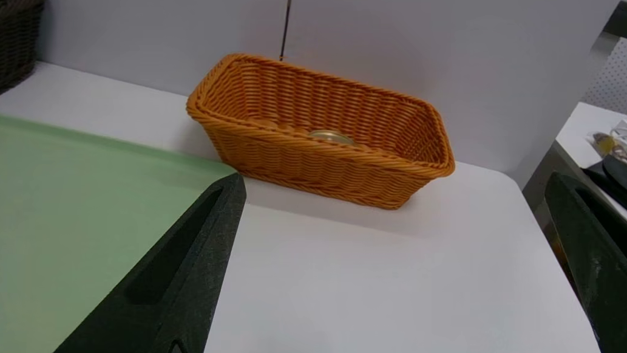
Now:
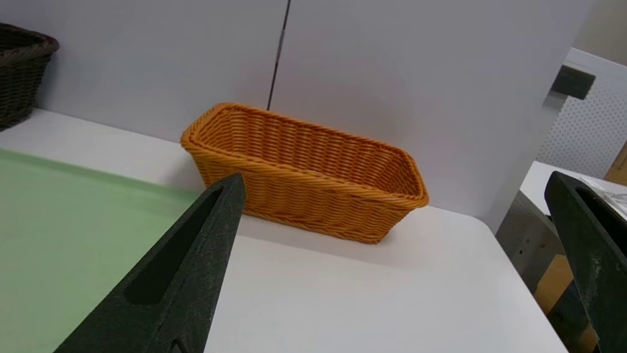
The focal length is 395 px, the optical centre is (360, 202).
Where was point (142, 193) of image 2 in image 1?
[153, 160]
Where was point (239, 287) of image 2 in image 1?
[254, 265]
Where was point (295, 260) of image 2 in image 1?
[312, 233]
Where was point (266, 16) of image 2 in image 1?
out of view
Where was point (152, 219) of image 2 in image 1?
[164, 191]
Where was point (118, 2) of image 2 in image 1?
out of view
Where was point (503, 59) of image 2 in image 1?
out of view
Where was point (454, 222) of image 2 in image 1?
[481, 179]
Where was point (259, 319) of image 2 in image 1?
[275, 301]
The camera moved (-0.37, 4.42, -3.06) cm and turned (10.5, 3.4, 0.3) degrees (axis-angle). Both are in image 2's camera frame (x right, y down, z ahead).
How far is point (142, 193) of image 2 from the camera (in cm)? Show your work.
In image 1: (153, 160)
Lens distortion: small
With the camera's turn undone = (153, 160) rotated by (-10.5, -3.4, -0.3) degrees = (123, 234)
Parallax in y = 234 - 193 = 41 px
Pixels from centre = 234 - 202 = 32 px
Depth = (focal length × move down - pixels from centre × move ahead) / parallax = (395 × 4.42 - 32 × (-3.06)) / 41 = (1745.9 - (-97.92)) / 41 = 1843.82 / 41 = 45.0 cm
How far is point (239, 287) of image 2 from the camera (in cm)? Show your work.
In image 1: (254, 265)
Lens distortion: small
With the camera's turn undone = (254, 265) rotated by (-10.5, -3.4, -0.3) degrees = (223, 345)
Parallax in y = 345 - 287 = 58 px
Pixels from centre = 345 - 202 = 143 px
Depth = (focal length × move down - pixels from centre × move ahead) / parallax = (395 × 4.42 - 143 × (-3.06)) / 58 = (1745.9 - (-437.58)) / 58 = 2183.48 / 58 = 37.6 cm
